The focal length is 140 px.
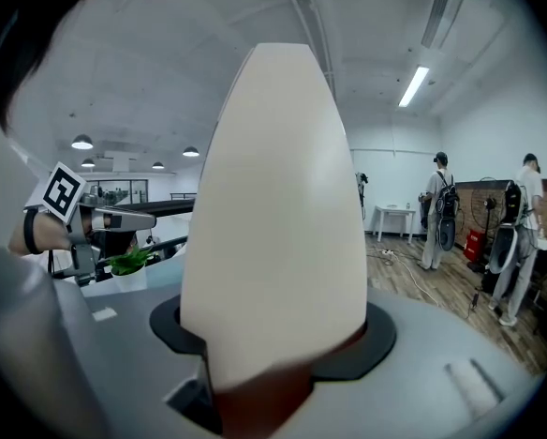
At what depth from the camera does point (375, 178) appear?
279.1cm

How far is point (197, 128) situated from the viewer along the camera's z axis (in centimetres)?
402.2

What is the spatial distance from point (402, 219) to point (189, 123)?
6.67m

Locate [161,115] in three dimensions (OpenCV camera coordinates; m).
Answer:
(-3.277, -2.949, 2.838)

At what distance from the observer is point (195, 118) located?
3.43 m

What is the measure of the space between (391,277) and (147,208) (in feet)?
7.96

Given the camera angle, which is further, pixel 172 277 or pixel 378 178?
pixel 378 178

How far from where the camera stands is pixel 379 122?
243.3cm

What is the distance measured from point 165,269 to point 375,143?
4.03 meters

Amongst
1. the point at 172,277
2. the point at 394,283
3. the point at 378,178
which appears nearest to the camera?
the point at 172,277

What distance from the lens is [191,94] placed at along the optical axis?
7.600 feet

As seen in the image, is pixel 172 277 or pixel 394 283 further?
pixel 394 283

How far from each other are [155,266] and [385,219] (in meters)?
3.98

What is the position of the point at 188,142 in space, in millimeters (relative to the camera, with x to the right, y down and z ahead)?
(-3496, -3125, 4800)

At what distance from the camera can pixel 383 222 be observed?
9.559 feet

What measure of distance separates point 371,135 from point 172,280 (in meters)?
4.06

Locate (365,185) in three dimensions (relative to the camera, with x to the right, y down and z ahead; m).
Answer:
(2.166, -0.774, 2.918)

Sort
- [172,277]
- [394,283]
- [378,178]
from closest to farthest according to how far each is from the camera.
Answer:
[172,277], [394,283], [378,178]

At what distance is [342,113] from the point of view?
2.77 m

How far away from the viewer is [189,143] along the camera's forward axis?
482.7cm

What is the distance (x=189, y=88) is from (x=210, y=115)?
133.5 centimetres

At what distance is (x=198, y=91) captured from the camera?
227.6 centimetres
